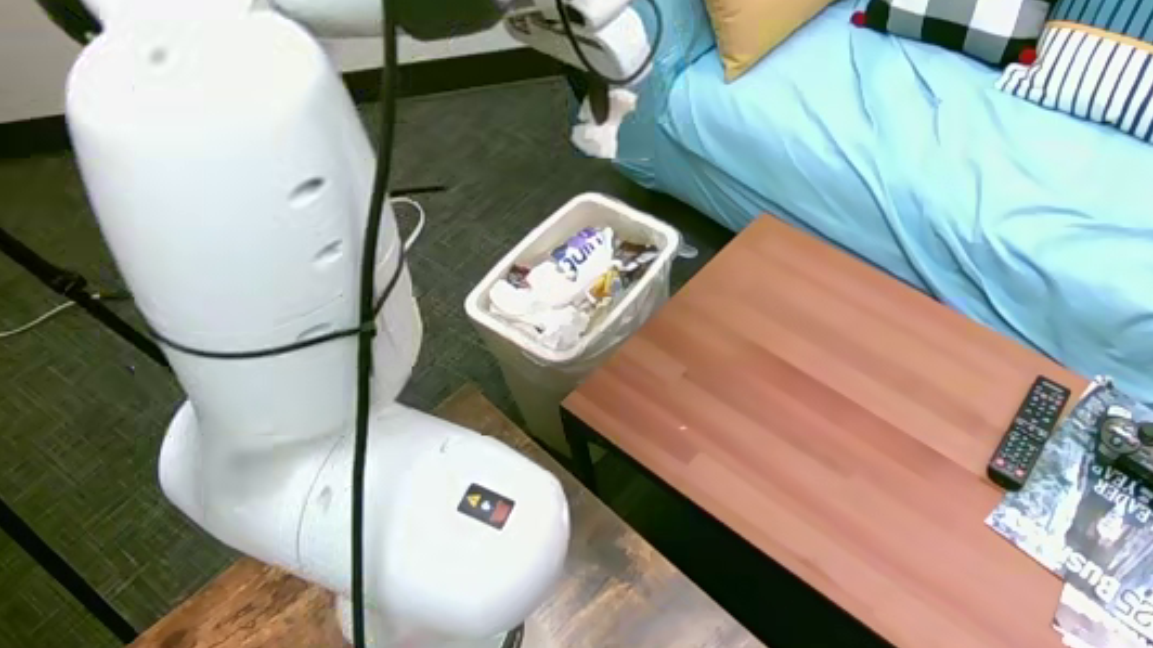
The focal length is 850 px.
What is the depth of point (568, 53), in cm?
92.5
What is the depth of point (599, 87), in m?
0.958
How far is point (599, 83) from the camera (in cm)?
95.3
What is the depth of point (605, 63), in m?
0.888
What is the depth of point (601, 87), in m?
0.961
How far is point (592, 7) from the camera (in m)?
0.818
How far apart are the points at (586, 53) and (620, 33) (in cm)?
7.3
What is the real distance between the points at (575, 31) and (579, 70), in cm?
6.8
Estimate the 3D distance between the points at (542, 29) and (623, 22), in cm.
12.8
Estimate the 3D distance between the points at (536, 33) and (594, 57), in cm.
9.4
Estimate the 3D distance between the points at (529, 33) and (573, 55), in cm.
6.9
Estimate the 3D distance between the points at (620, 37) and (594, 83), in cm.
11.8
